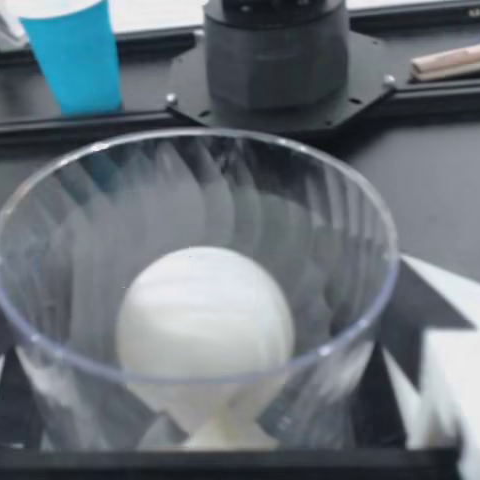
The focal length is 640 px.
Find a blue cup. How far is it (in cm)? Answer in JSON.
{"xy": [74, 44], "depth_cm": 55.8}
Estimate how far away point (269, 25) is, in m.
0.507
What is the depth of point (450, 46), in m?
0.640
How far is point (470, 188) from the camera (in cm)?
47.1
